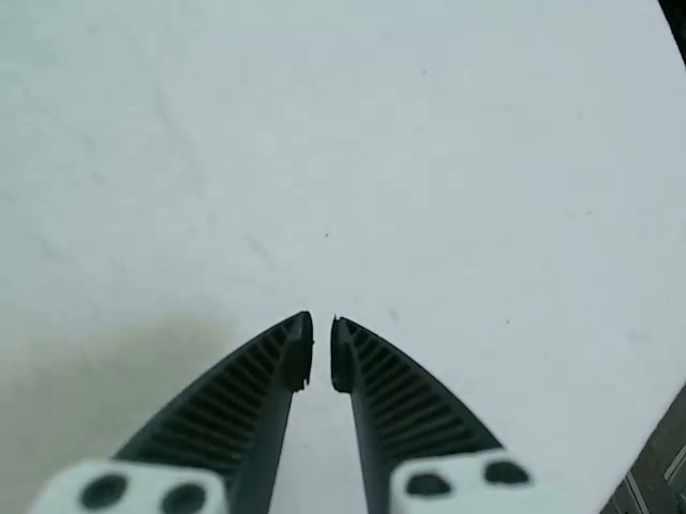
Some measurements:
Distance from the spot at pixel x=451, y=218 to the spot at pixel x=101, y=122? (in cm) Around 14.2 cm
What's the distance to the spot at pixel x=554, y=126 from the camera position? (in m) Around 0.256 m
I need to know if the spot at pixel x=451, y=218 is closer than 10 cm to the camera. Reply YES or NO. NO
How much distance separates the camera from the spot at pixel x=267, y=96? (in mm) Around 180 mm
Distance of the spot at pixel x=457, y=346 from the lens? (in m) Around 0.211 m
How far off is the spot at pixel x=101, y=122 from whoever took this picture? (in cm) Around 15.4 cm
